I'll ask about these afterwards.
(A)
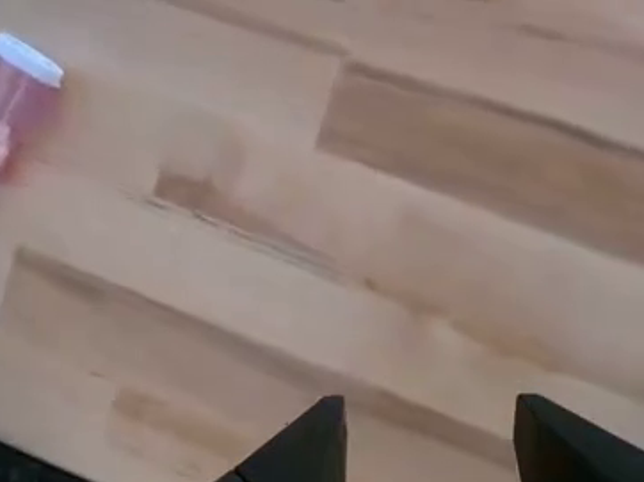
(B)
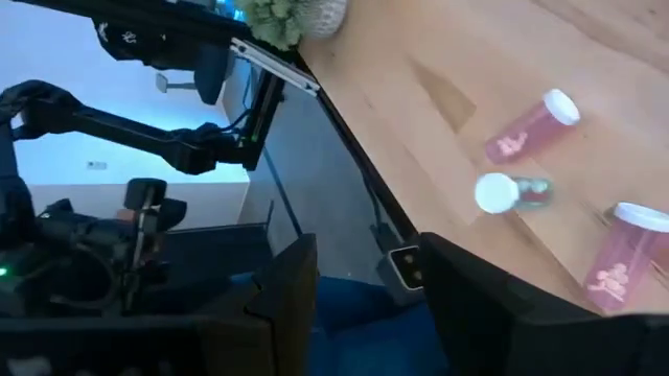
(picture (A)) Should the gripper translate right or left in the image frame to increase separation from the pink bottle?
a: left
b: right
b
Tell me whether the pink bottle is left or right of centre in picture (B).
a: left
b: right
b
